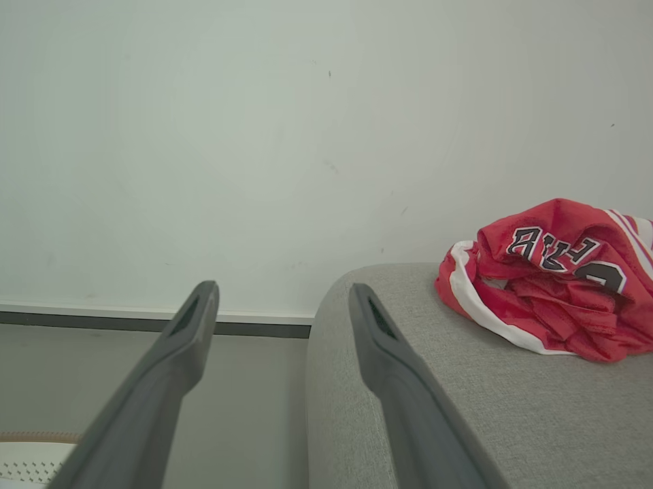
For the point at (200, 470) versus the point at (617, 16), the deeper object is the point at (617, 16).
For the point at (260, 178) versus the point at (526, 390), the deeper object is the point at (260, 178).
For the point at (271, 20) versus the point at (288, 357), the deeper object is the point at (288, 357).
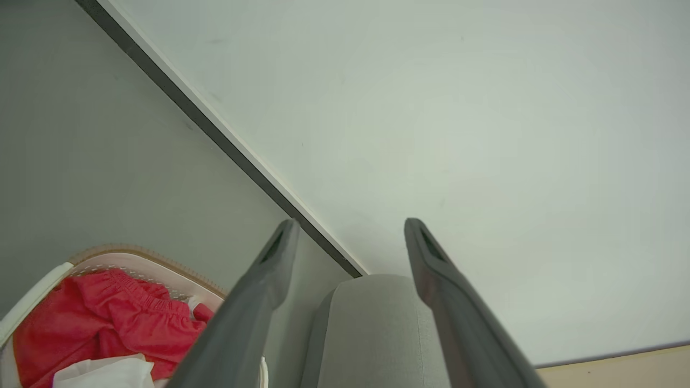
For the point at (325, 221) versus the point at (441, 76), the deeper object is the point at (325, 221).
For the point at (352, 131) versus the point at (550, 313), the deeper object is the point at (550, 313).
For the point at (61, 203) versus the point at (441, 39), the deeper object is the point at (441, 39).
